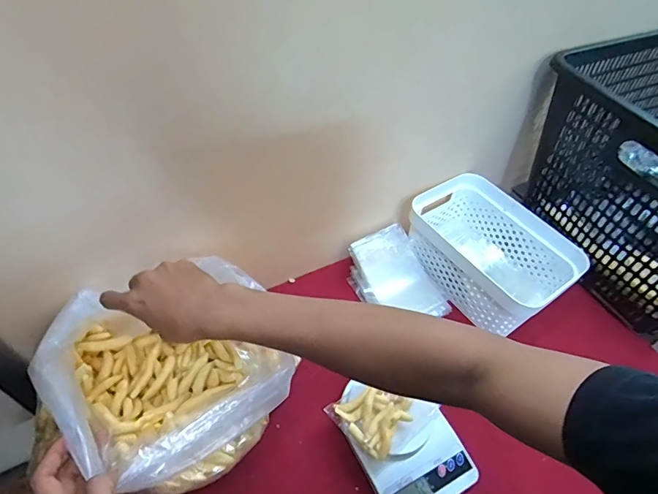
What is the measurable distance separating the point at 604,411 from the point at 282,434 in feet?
1.292

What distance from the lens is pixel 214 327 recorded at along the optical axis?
0.383 metres

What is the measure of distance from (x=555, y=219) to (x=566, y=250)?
93mm

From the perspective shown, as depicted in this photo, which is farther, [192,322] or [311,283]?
[311,283]

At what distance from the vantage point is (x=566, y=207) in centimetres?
70.8

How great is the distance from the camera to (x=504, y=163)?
805mm

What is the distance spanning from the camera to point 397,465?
0.517 metres

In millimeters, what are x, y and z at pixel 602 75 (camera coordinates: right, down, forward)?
(470, -295, 715)

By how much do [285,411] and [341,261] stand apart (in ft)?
0.896

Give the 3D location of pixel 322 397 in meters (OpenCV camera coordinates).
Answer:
(-0.010, 0.207, 0.569)

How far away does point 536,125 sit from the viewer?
0.721 m

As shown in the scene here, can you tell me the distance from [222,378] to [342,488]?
221mm

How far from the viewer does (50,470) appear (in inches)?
13.34

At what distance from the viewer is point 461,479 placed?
0.522m

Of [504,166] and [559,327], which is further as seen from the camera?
[504,166]

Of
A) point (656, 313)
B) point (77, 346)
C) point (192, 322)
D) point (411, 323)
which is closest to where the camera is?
point (411, 323)

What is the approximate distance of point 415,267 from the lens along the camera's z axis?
0.707 m

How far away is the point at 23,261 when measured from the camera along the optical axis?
0.427 metres

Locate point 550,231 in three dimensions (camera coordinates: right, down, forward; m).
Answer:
(0.362, -0.026, 0.678)

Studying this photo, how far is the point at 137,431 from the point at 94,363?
0.414 ft

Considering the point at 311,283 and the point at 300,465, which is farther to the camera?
the point at 311,283

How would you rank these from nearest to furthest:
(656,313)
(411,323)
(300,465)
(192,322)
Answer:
(411,323)
(192,322)
(300,465)
(656,313)

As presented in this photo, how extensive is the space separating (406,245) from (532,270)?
22.9 centimetres
